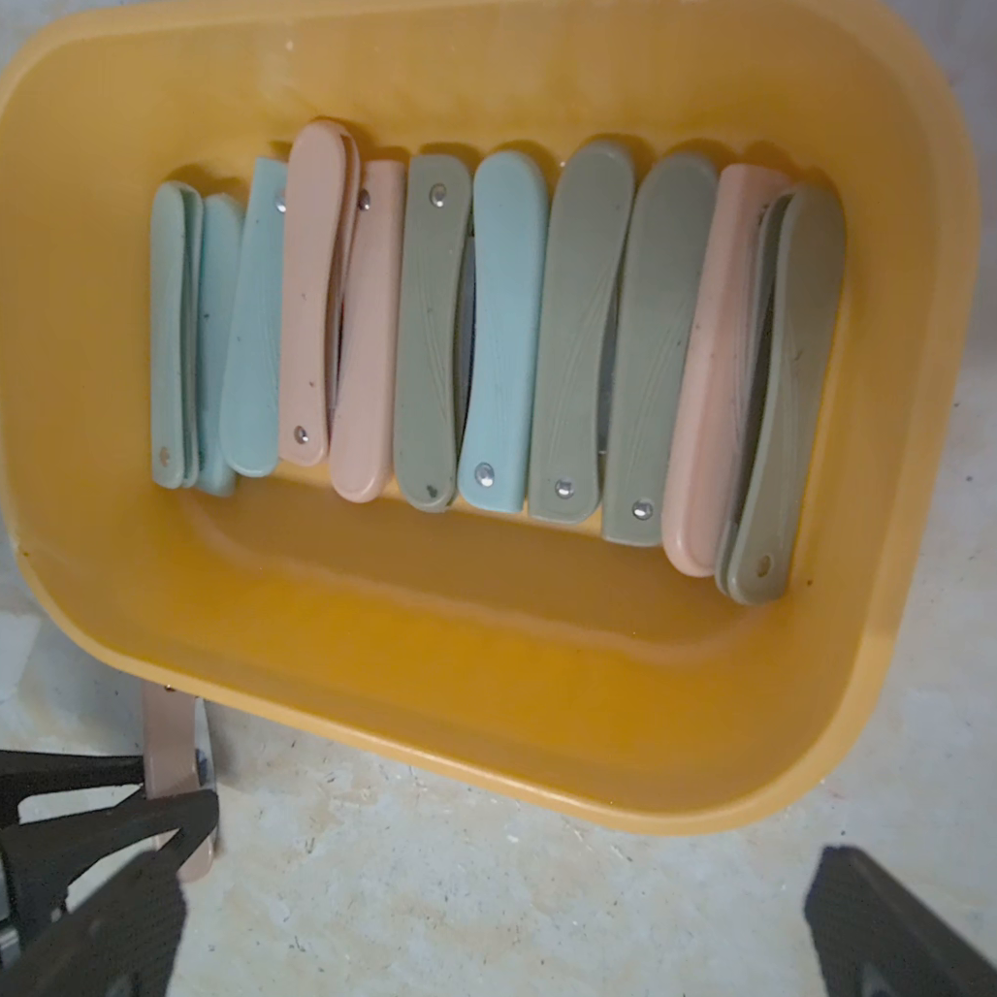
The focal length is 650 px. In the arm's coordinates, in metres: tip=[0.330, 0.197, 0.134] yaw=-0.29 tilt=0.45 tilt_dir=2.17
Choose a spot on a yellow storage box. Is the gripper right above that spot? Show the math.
Yellow storage box: pixel (492, 651)
Where the gripper would land: (638, 583)
Offset right in the picture ≈ -0.042 m
Offset up in the picture ≈ -0.021 m
Picture right, in the arm's axes = (cos(yaw), sin(yaw)) = (cos(-0.29), sin(-0.29)) = (0.958, -0.286)
Picture up, in the arm's axes = (-sin(yaw), cos(yaw)) = (0.286, 0.958)
Move = offset right × picture right + offset up × picture up = -0.042 × (0.958, -0.286) + (-0.021) × (0.286, 0.958) = (-0.046, -0.008) m
Target = tip + move = (0.330, 0.197) + (-0.046, -0.008) = (0.284, 0.189) m
Distance to move = √((-0.046)² + (-0.008)²) = 0.047 m
Lined up (within 0.02 m)? 0.047 ≥ 0.02, so no
